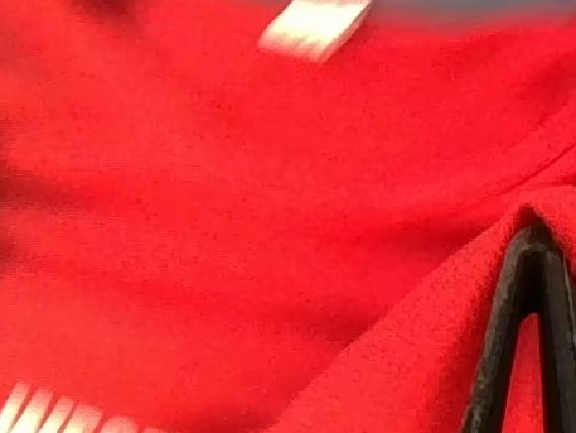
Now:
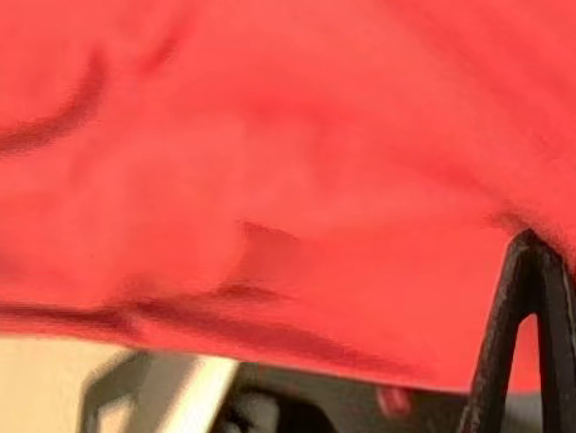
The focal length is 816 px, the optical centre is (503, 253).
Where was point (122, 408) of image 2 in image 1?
out of view
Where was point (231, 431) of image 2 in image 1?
out of view
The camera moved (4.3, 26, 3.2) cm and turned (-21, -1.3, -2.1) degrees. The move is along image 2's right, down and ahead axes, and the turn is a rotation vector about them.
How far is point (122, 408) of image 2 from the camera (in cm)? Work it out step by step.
Match in image 1: out of view, so can't triangulate
Estimated depth ≈ 72.9 cm
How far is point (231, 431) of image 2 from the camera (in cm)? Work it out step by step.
Match in image 1: out of view, so can't triangulate
Estimated depth ≈ 71.4 cm
